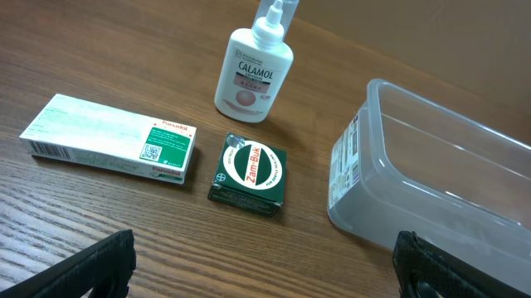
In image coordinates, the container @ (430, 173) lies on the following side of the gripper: right.
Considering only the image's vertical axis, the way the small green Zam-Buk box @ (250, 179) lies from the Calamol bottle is down.
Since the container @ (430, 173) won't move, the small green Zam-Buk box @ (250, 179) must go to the right in the image to meet it.
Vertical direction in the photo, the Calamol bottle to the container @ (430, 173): down.
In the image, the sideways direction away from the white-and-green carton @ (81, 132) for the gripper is right.
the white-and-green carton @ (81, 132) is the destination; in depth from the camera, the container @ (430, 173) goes closer
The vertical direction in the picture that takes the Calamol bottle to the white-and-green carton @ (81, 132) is down.
